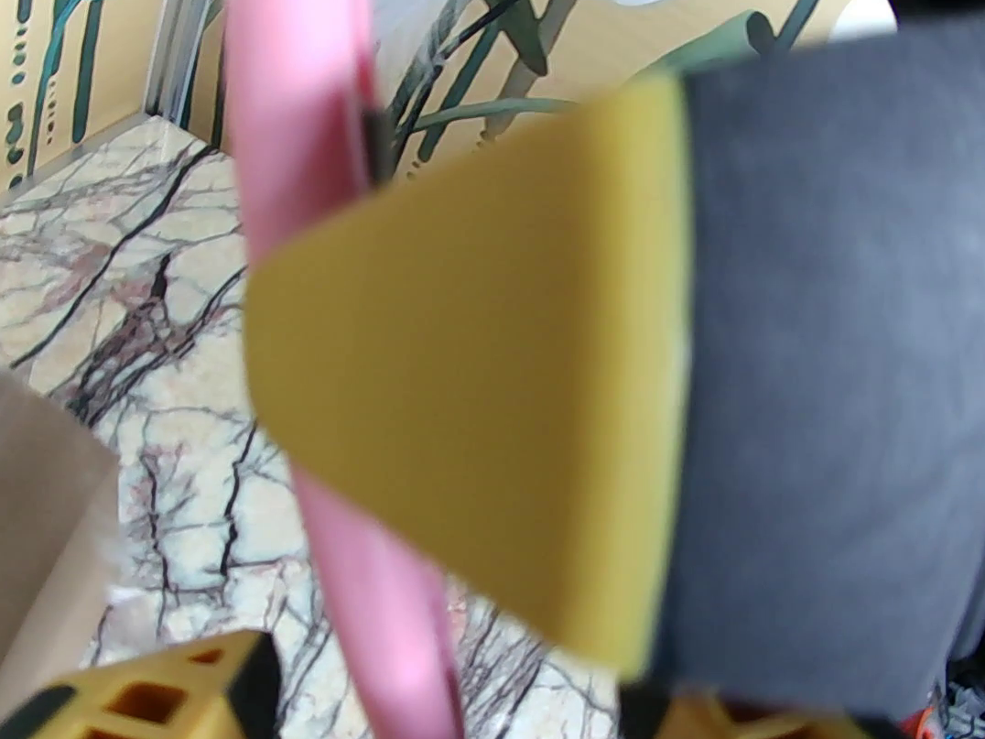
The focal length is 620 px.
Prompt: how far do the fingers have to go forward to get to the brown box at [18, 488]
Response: 6.9 centimeters

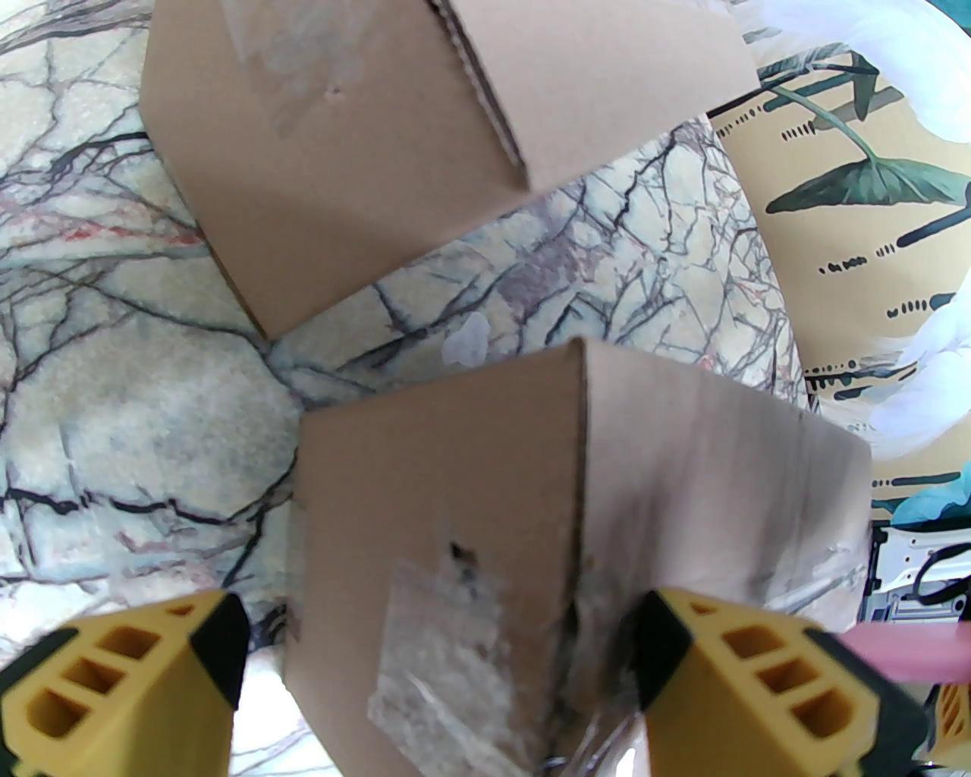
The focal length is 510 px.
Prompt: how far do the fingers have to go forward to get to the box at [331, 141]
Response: 5.1 centimeters

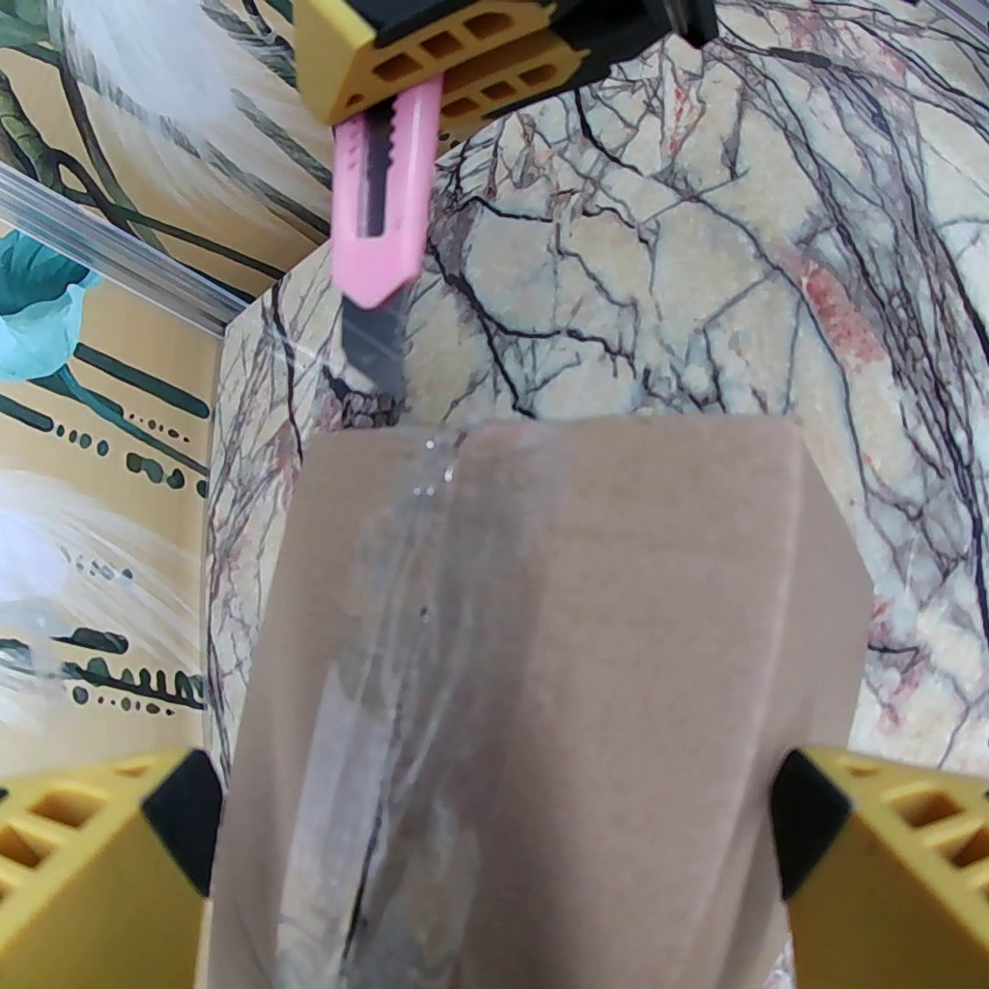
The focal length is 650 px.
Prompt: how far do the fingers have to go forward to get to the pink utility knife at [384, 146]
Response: 10.2 centimeters

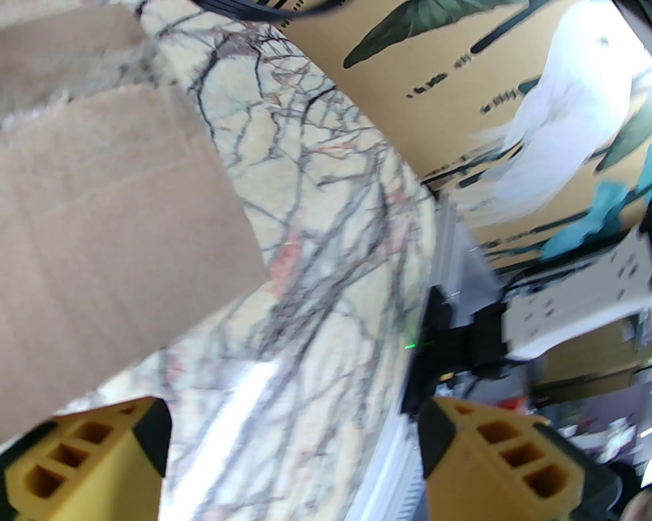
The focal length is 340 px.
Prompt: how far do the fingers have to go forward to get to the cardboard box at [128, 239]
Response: 15.7 centimeters

